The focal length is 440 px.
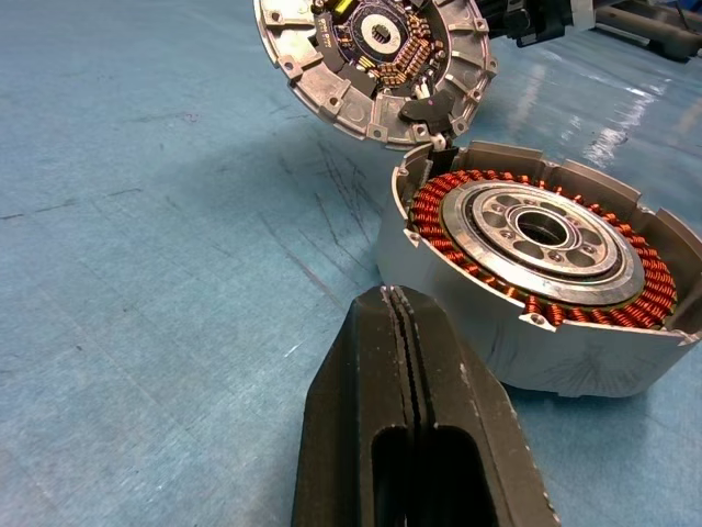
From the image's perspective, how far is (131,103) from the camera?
188 mm

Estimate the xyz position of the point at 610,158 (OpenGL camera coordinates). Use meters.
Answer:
(0.150, 0.064, -0.251)

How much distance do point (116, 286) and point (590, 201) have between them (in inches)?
6.12

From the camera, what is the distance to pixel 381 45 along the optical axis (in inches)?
5.71

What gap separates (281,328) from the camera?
0.112 m

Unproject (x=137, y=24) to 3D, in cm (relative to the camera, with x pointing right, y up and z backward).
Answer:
(-13.7, 15.6, -27.2)

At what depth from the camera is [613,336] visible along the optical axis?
9.1 cm

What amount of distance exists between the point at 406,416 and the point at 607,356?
59 mm

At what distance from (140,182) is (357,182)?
0.260 ft

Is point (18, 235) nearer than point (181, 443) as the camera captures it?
No

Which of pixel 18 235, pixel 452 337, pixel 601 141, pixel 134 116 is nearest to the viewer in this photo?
pixel 452 337

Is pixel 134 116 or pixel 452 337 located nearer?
pixel 452 337

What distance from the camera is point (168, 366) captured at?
97 mm

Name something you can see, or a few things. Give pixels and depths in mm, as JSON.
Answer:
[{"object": "housing", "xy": [536, 275], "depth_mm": 114}, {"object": "lid", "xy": [373, 62], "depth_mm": 143}]

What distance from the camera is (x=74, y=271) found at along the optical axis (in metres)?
0.112

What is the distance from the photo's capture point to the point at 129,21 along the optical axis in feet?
0.894

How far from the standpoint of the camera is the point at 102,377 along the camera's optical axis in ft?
0.303

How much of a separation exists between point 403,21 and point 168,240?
0.356 feet
